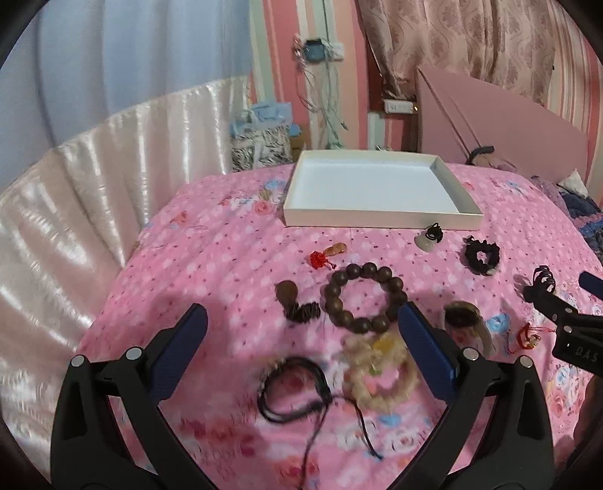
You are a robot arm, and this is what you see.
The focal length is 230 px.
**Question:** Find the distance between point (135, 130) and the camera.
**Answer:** 33.2 cm

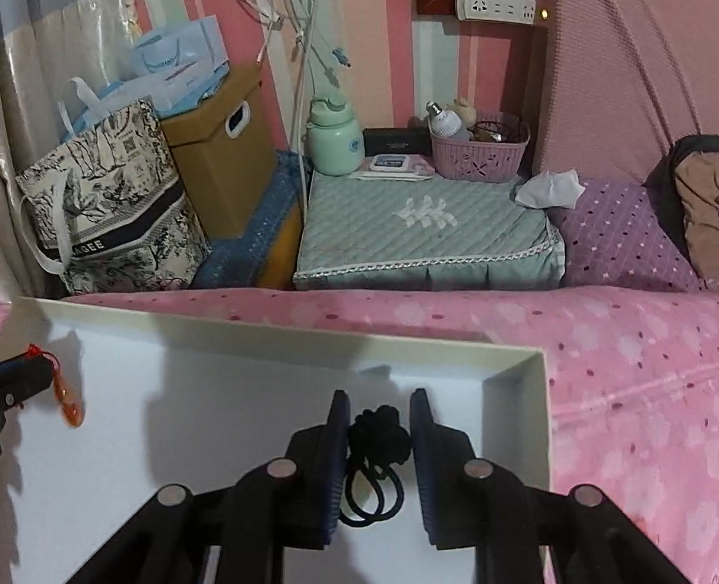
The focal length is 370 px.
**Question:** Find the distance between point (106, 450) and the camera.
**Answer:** 15.0 cm

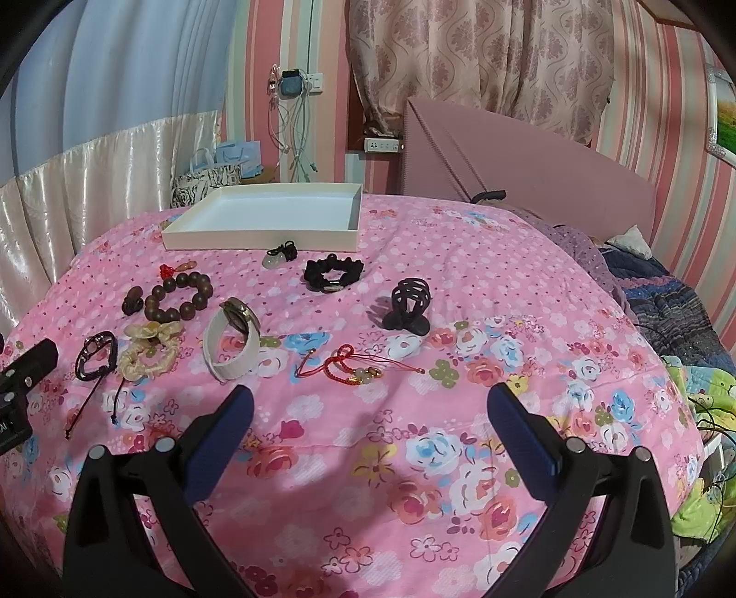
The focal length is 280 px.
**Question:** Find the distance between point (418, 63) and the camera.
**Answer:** 83.8 cm

